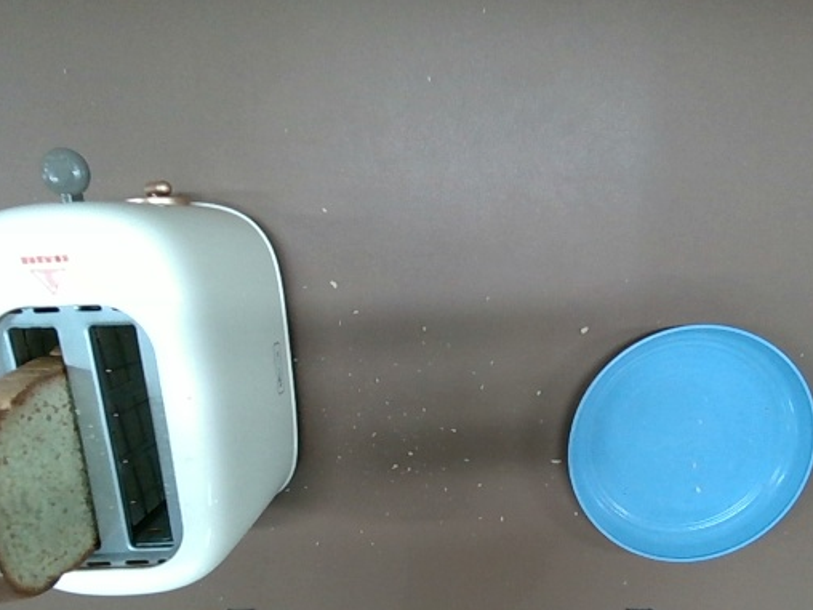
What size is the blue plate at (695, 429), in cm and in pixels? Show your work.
Physical size ≈ 19.8 cm
Edges: (602, 532), (781, 353)
Size in pixels = √((781 - 602)² + (532 - 353)²) = 253 px
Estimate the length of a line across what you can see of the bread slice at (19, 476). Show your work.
Physical size ≈ 10.8 cm
Edges: (5, 377), (36, 594)
Size in pixels = √((36 - 5)² + (594 - 377)²) = 219 px
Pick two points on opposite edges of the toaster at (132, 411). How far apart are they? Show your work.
Physical size ≈ 21.7 cm
Edges: (106, 201), (155, 591)
Size in pixels = √((155 - 106)² + (591 - 201)²) = 393 px
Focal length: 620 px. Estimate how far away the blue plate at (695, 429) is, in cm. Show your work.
Depth = focal length × physical size / size in pixels = 620 × 19.8 / 253 = 48.5 cm
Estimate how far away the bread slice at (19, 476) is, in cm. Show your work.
Depth = focal length × physical size / size in pixels = 620 × 10.8 / 219 = 30.6 cm
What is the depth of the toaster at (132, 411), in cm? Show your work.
Depth = focal length × physical size / size in pixels = 620 × 21.7 / 393 = 34.2 cm
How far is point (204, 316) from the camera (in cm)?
33.3
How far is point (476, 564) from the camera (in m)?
0.54
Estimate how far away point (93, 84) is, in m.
0.43
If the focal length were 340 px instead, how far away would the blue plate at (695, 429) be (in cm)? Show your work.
Depth = focal length × physical size / size in pixels = 340 × 19.8 / 253 = 26.6 cm
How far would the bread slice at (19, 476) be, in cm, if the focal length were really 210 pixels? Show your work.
Depth = focal length × physical size / size in pixels = 210 × 10.8 / 219 = 10.4 cm
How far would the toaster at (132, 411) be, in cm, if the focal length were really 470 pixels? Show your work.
Depth = focal length × physical size / size in pixels = 470 × 21.7 / 393 = 26.0 cm
